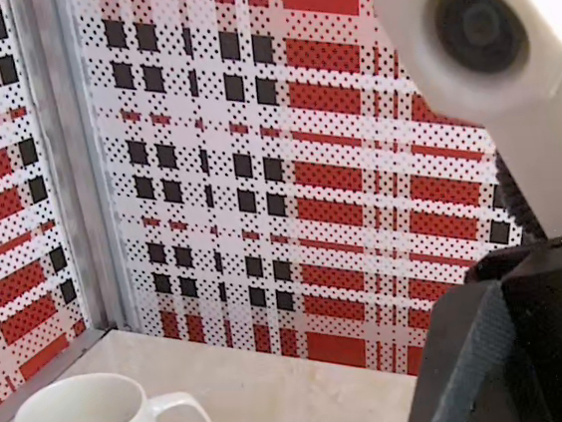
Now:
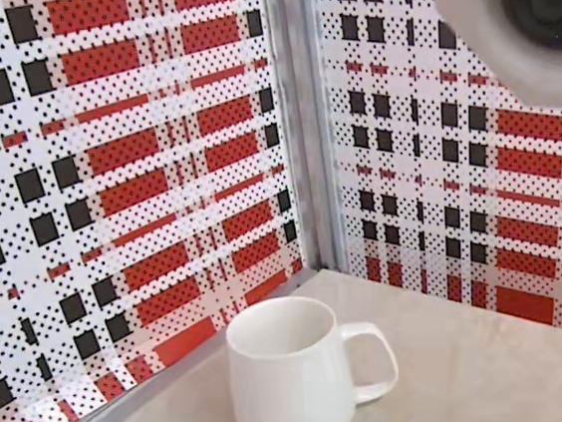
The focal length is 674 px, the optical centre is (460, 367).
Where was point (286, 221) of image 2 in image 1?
[62, 281]
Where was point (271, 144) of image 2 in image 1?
[38, 199]
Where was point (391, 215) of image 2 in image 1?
[186, 268]
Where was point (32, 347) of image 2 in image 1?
out of view
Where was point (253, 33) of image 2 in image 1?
[7, 80]
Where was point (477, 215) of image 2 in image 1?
[281, 264]
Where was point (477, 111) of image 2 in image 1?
[272, 162]
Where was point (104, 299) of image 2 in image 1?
out of view
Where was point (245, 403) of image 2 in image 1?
out of view
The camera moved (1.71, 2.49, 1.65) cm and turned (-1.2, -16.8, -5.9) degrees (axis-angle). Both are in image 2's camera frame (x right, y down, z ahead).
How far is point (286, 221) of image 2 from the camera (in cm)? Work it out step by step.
Match in image 1: (62, 281)
Lens distortion: small, but non-square pixels can throw off triangulation
Depth ≈ 76.0 cm
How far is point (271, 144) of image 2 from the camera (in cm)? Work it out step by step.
Match in image 1: (38, 199)
Lens distortion: small, but non-square pixels can throw off triangulation
Depth ≈ 71.6 cm
